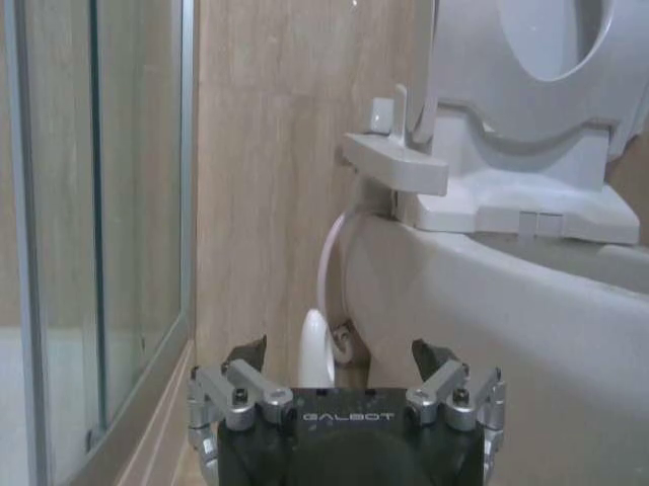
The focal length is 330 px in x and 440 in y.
**Question:** Is distance camera to point [121, 105] smaller than 100cm?
a) Yes
b) No
**Answer:** a

**Question:** I'd like the distance from the camera to point [112, 77].
a) 43cm
b) 141cm
c) 78cm
**Answer:** a

**Question:** Tell me the distance between the camera and point [624, 146].
a) 56cm
b) 26cm
**Answer:** a

**Question:** Is point [608, 348] at a shallower depth than point [409, 290]?
a) No
b) Yes
**Answer:** b

**Question:** point [433, 170] vs point [597, 73], which is further away
a) point [433, 170]
b) point [597, 73]
**Answer:** b

